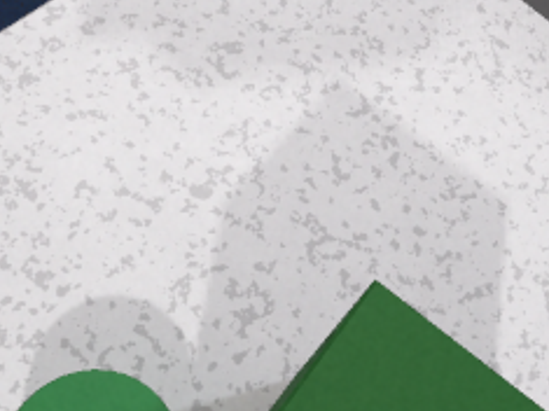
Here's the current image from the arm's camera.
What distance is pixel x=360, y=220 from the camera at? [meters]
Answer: 0.281 meters
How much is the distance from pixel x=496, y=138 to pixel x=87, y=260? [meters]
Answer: 0.155 meters
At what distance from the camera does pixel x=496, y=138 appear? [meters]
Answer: 0.308 meters
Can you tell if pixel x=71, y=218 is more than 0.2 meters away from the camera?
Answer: yes
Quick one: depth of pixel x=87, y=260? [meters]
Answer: 0.257 meters
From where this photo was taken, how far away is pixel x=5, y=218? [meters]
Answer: 0.258 meters
